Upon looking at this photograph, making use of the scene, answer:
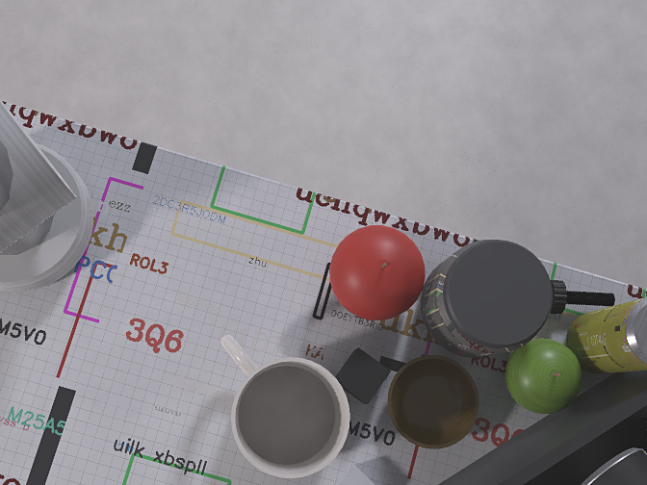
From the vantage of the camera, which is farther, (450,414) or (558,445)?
(450,414)

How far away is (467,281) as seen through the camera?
0.67m

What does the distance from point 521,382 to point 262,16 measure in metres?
1.15

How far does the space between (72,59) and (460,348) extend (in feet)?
3.85

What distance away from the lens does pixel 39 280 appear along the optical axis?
0.71 meters

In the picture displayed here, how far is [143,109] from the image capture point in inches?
64.07

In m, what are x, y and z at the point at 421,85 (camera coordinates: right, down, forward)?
(0.186, -0.300, 1.675)

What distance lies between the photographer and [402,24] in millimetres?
1694

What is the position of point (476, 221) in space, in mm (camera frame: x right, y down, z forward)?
(284, -38, 1636)

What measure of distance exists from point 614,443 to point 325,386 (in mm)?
250

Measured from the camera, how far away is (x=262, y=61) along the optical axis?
1.66 m

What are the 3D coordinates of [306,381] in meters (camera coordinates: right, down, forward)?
(-0.014, 0.116, 0.735)

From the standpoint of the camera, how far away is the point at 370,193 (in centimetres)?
163.0

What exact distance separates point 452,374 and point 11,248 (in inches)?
14.60

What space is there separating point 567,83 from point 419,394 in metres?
1.12

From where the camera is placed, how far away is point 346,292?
698 millimetres

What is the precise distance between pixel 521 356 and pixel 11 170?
1.360ft

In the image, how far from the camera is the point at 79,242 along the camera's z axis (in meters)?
0.71

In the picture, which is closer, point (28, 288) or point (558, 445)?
point (558, 445)

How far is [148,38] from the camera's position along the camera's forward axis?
5.420 ft
